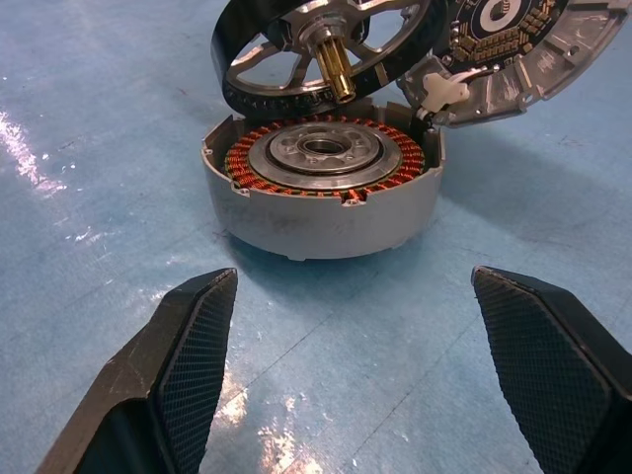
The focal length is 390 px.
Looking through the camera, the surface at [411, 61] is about 163 millimetres away.
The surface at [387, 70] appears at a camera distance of 167 millimetres.
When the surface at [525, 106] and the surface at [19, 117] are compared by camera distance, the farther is the surface at [19, 117].
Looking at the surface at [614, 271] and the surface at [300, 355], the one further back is the surface at [614, 271].
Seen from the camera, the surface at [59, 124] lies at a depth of 248 millimetres.
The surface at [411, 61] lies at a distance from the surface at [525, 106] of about 49 millimetres.
